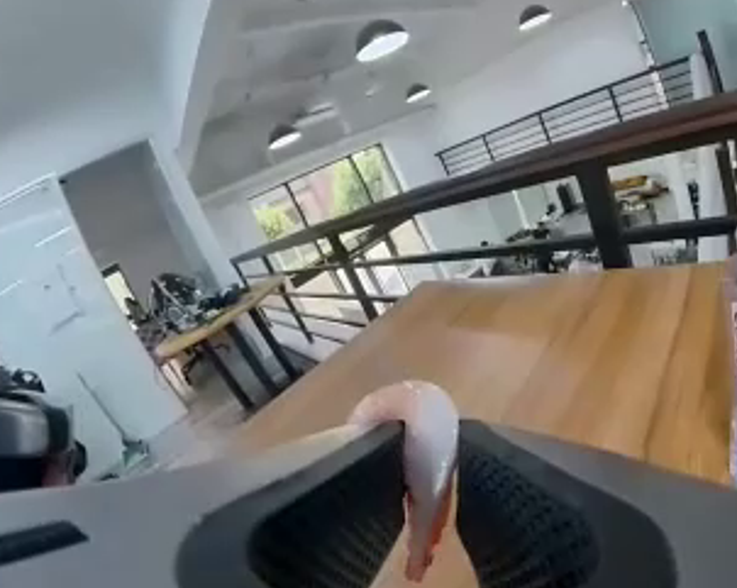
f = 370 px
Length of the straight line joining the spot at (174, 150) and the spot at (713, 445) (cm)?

~322.8 cm

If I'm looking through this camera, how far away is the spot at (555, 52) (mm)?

~4336 mm

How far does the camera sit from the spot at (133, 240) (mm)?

~4562 mm

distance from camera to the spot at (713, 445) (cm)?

~24.3 cm

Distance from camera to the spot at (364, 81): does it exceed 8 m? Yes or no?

No

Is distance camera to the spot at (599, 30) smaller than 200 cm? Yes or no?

No

